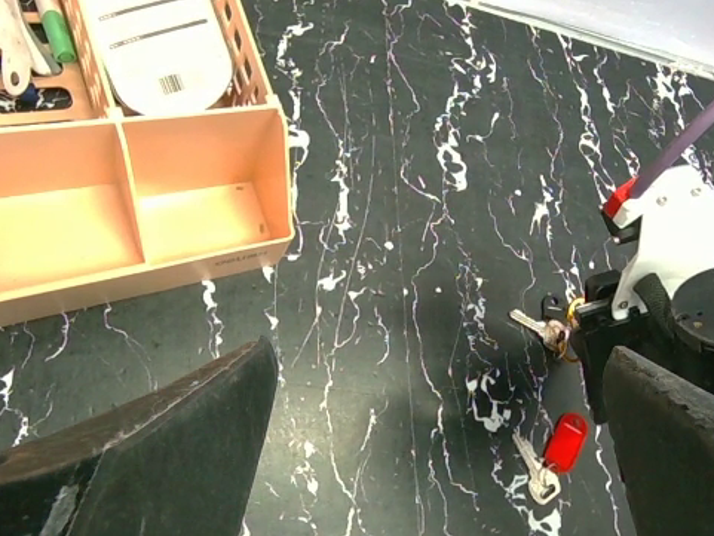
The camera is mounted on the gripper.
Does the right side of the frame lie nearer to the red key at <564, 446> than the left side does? Yes
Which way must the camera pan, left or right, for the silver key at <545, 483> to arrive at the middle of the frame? Right
